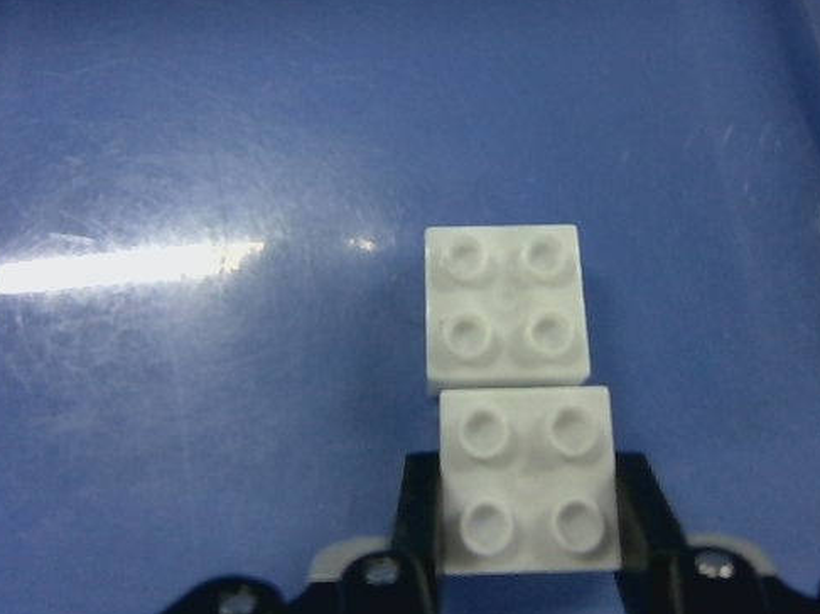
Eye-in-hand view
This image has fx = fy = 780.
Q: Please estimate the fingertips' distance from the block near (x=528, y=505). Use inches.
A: 0.7 inches
